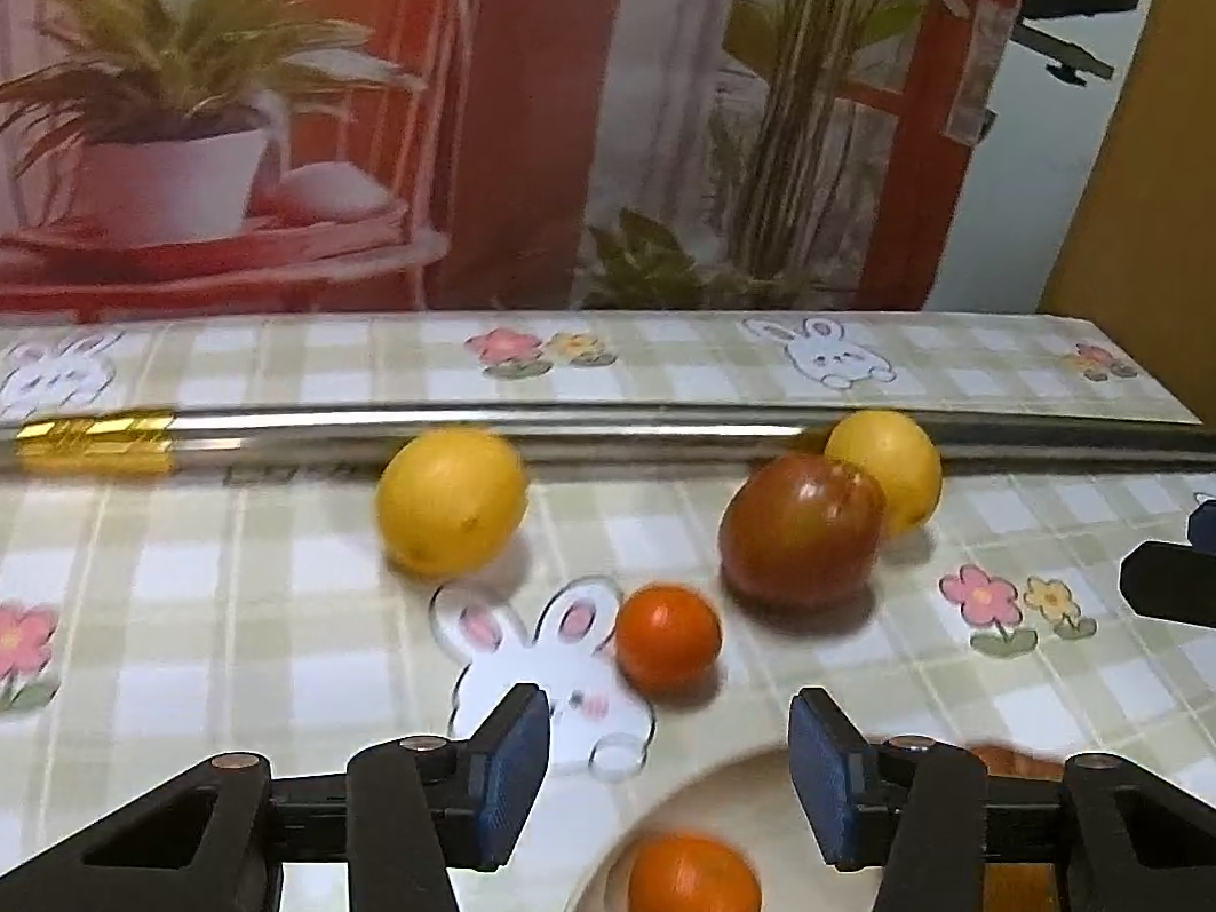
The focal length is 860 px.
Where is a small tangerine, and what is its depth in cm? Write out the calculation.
Pixel: (667, 636)
Endpoints: (614, 638), (721, 638)
Apparent size = 721 - 614 = 107 px
True size: about 3.6 cm
Depth = focal length * true size / apparent size = 860 * 3.6 / 107 = 28.9 cm
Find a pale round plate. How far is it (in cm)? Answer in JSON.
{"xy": [738, 787], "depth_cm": 24.8}
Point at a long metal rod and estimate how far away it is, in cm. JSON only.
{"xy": [564, 428], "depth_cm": 36.8}
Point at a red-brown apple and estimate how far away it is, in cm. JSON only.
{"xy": [800, 546], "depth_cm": 31.1}
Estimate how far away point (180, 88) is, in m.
0.467
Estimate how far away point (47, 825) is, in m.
0.200
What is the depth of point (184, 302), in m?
0.570
